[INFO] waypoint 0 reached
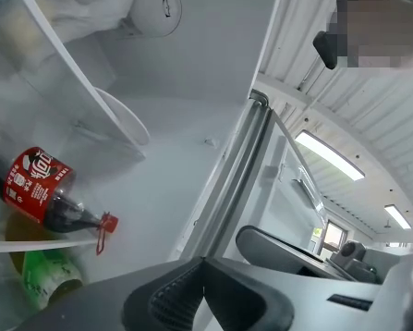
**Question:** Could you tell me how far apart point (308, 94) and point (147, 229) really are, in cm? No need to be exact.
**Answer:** ~207 cm.

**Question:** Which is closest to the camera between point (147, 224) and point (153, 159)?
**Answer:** Point (147, 224).

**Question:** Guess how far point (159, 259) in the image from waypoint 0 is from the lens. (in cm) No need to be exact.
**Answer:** ~21 cm.

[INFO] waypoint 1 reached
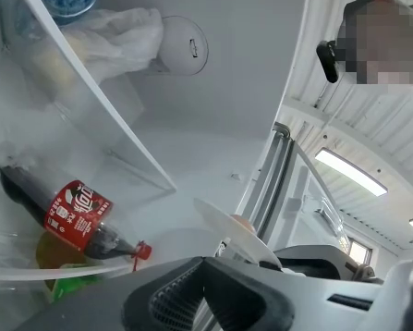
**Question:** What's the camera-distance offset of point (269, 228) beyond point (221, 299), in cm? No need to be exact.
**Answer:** ~18 cm.

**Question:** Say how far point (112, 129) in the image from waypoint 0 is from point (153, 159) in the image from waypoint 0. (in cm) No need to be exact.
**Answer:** ~10 cm.

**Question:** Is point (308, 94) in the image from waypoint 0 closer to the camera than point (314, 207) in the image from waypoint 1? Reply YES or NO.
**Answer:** NO.

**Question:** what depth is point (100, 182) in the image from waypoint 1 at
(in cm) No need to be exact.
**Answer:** ~35 cm.

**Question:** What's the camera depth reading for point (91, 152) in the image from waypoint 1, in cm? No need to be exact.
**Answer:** ~34 cm.

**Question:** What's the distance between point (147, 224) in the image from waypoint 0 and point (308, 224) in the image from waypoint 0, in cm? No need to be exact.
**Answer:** ~53 cm.

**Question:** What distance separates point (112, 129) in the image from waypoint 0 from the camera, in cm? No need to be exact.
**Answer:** ~21 cm.

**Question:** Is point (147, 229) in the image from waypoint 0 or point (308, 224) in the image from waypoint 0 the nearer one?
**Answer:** Point (147, 229) in the image from waypoint 0.

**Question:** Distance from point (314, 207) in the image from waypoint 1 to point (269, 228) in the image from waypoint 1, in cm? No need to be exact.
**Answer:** ~12 cm.

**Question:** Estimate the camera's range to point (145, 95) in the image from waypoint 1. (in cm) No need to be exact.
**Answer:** ~42 cm.

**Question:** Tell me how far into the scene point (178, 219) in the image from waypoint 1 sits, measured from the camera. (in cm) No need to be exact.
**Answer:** ~28 cm.

